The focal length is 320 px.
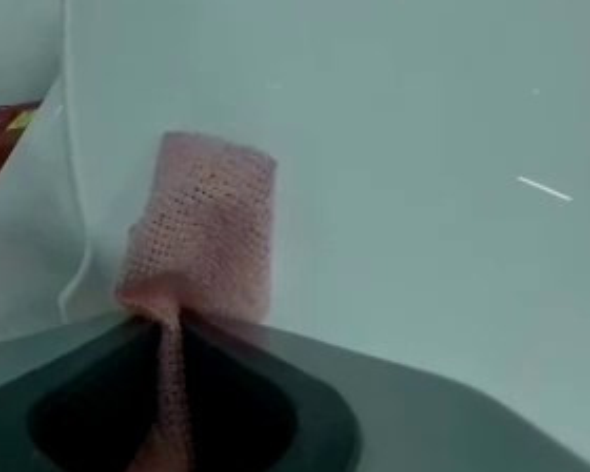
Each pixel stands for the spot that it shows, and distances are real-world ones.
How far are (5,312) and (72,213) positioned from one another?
0.05 m

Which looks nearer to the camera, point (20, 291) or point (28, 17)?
point (20, 291)

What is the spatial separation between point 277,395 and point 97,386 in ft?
0.14

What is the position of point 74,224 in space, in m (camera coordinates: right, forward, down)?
(-0.085, 0.107, -0.001)

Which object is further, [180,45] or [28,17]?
[28,17]

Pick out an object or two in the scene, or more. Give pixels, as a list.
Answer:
- raised lid (441, 17)
- pink cloth (197, 230)

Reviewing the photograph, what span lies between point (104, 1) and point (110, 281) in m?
0.10

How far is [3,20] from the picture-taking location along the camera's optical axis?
29.6 centimetres

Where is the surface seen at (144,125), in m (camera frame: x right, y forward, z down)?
(-0.043, 0.083, -0.032)

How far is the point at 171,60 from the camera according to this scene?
2.89 inches

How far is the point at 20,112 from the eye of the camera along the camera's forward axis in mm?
263

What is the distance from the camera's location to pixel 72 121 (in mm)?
86

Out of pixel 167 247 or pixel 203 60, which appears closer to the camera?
pixel 203 60

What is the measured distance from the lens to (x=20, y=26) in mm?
329

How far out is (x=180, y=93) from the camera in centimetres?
7.8

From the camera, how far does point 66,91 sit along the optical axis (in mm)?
81

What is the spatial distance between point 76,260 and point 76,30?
0.09 metres

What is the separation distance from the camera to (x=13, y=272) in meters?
0.10
